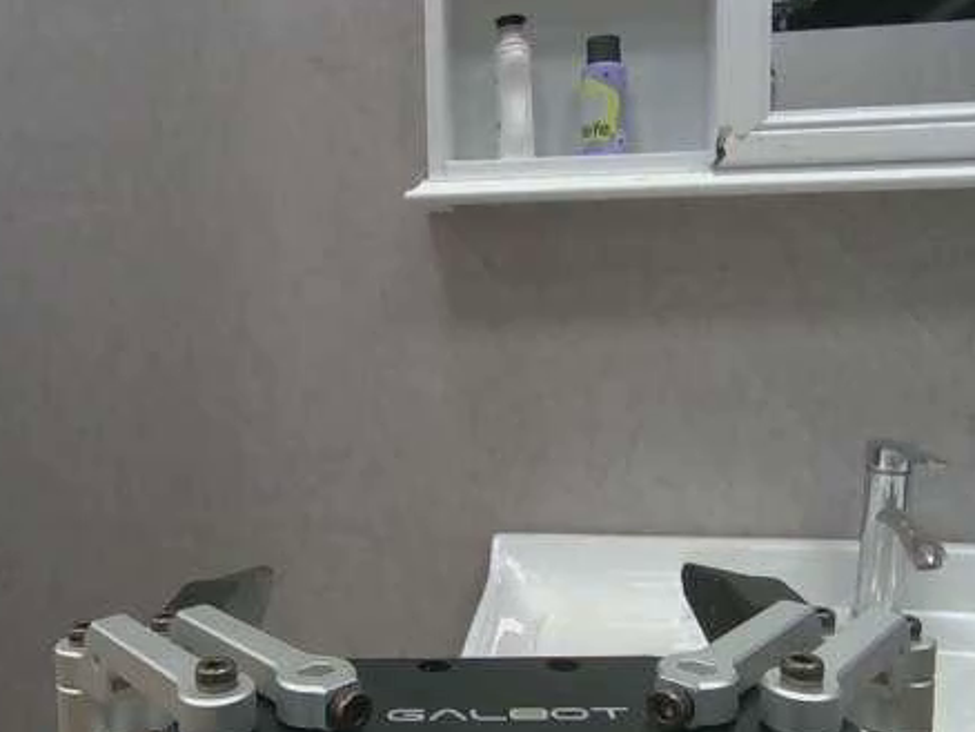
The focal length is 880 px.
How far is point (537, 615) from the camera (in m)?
0.85
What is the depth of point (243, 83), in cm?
92.9
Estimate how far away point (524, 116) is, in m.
0.83
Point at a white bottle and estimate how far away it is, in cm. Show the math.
Pixel: (510, 56)
Endpoints: (513, 14), (517, 156)
Span in pixels = sqrt((517 - 513)**2 + (156 - 14)**2) = 142 px
Physical span ~ 13.5 cm
Depth = focal length * physical span / span in pixels = 880 * 13.5 / 142 = 83.7 cm
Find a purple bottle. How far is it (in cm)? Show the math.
Pixel: (604, 74)
Endpoints: (601, 36), (605, 152)
Span in pixels = sqrt((605 - 601)**2 + (152 - 36)**2) = 116 px
Physical span ~ 10.7 cm
Depth = focal length * physical span / span in pixels = 880 * 10.7 / 116 = 81.2 cm
